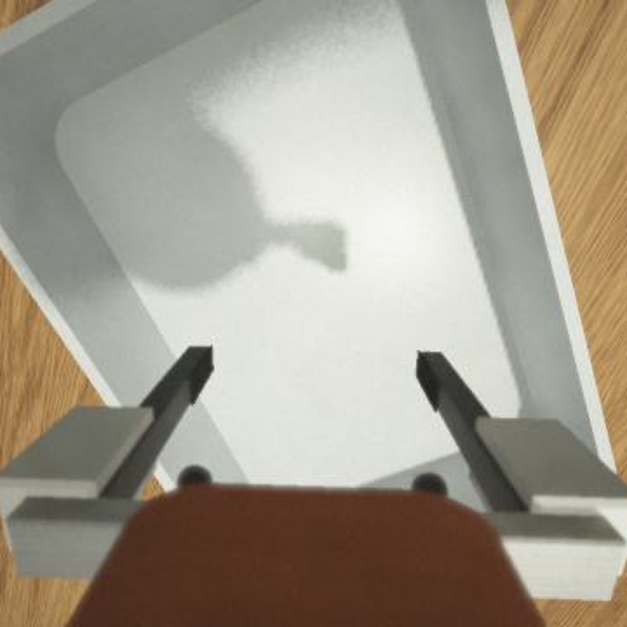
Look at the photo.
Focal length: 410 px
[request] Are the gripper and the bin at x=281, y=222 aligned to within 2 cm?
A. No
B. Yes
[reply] A. No
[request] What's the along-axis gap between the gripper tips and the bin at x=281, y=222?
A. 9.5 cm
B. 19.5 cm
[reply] A. 9.5 cm
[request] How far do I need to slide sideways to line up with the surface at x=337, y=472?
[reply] right by 1.5 cm
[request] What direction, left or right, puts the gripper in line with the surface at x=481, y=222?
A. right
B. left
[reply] A. right
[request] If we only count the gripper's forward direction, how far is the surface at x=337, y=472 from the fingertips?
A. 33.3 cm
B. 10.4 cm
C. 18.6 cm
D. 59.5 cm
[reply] B. 10.4 cm
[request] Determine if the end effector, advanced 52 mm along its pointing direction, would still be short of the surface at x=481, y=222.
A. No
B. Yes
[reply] B. Yes
